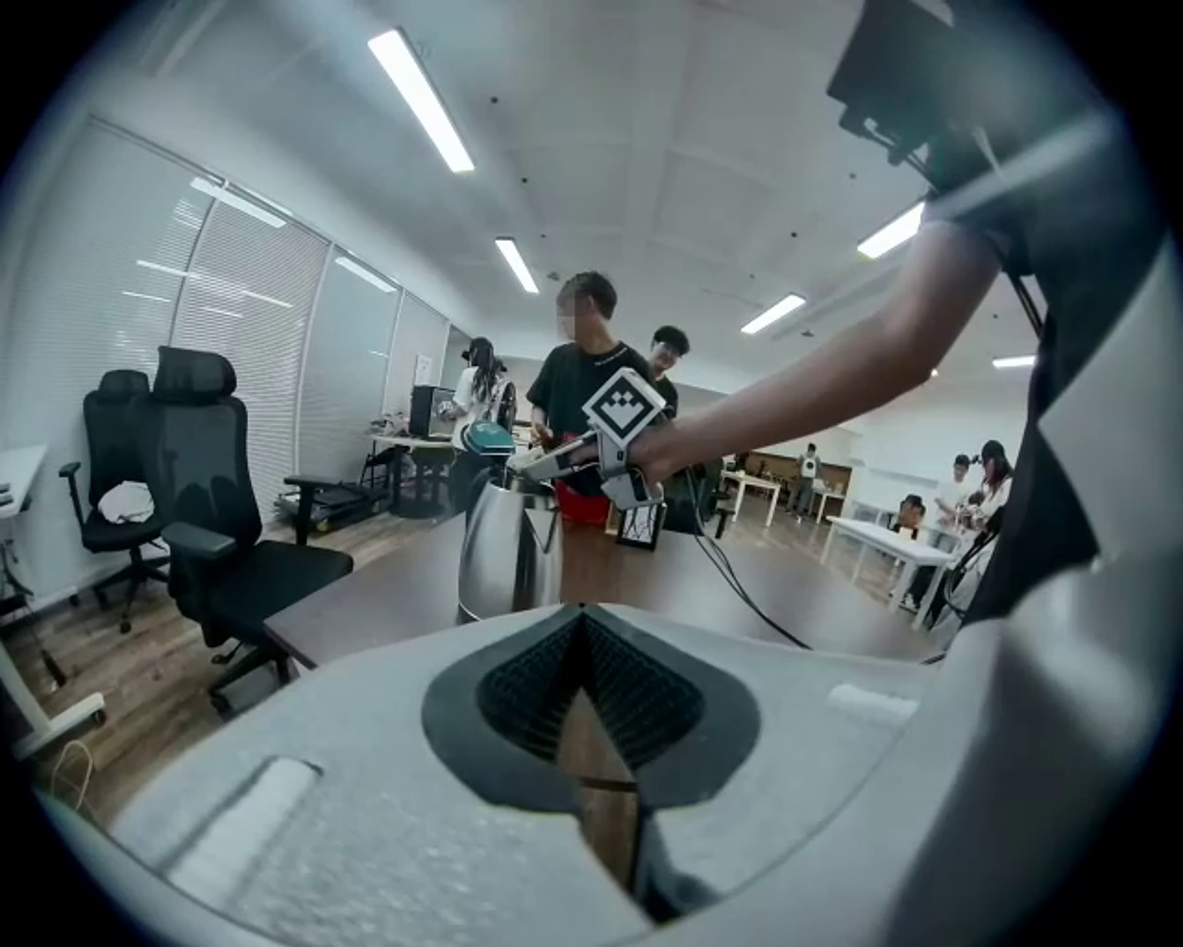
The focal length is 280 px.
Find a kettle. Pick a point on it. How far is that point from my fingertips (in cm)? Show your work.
Where the fingertips would meet: at (605, 599), depth ≈ 11.0 cm
Kettle: at (511, 557), depth ≈ 32.8 cm
Ahead = object depth - fingertip depth = 32.8 - 11.0 = 21.8 cm
Right of the fingertips ≈ -10.0 cm
Down from the fingertips ≈ 5.3 cm
Straight-line distance = √(ahead² + right² + down²) = √(21.8² + (-10.0)² + 5.3²) = 24.6 cm
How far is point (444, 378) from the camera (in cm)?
376.9
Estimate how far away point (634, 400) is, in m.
0.30
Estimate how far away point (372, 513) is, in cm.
217.8
